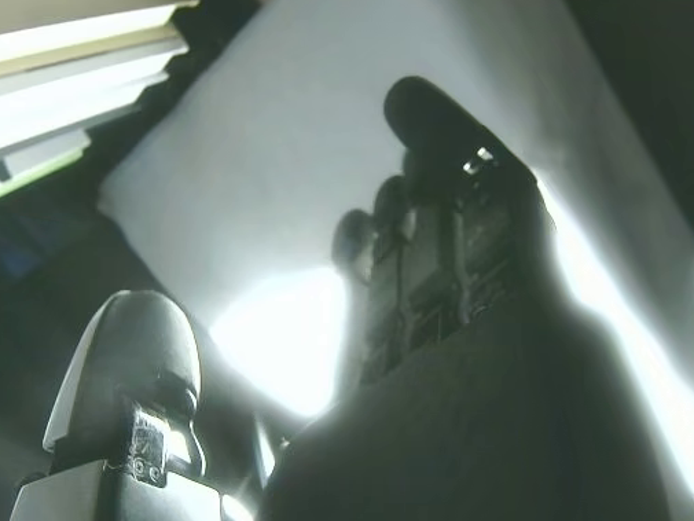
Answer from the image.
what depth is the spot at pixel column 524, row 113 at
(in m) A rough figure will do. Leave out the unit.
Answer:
0.32
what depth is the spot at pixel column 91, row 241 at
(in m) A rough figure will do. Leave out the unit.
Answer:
0.61
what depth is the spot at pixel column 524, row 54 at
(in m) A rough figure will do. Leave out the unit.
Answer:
0.31
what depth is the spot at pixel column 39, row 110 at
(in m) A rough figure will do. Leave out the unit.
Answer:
0.27
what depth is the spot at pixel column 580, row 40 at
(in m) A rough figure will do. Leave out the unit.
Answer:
0.35
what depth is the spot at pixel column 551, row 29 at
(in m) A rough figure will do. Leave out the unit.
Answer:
0.33
